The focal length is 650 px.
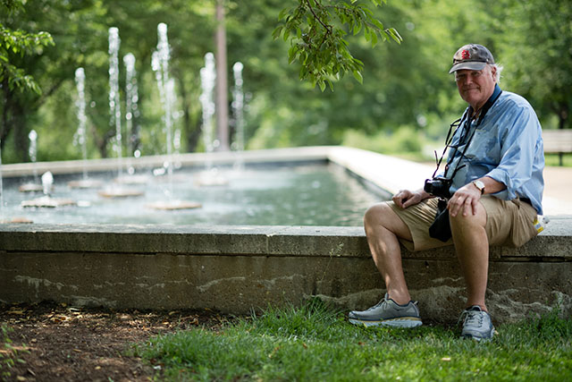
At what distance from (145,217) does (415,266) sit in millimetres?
4067

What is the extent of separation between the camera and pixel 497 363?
280 centimetres

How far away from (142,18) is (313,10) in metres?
14.0

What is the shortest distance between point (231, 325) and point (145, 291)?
0.69 m

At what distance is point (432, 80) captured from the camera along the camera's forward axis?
2516 cm

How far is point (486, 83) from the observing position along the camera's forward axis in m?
3.41

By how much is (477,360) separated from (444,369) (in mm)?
202

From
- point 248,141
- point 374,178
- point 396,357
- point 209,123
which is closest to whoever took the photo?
point 396,357

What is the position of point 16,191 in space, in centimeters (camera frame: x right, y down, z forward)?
(-416, 0, 998)

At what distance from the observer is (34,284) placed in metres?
3.93

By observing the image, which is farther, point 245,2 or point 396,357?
point 245,2

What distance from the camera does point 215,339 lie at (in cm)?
302

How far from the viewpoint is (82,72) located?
16.2m

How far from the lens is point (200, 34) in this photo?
17.9 meters

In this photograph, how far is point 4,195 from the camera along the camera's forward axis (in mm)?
9281

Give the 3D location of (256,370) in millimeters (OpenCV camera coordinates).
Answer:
(-121, 749, 2693)

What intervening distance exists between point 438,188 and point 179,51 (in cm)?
1777

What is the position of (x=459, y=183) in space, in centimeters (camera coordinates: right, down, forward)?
(93, -4, 346)

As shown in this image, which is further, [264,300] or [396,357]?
[264,300]

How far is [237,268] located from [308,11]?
1.58 metres

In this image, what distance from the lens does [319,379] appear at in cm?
259

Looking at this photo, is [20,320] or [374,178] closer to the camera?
[20,320]

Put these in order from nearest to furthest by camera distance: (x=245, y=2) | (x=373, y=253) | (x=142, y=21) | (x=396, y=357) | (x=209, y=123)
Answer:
1. (x=396, y=357)
2. (x=373, y=253)
3. (x=142, y=21)
4. (x=245, y=2)
5. (x=209, y=123)
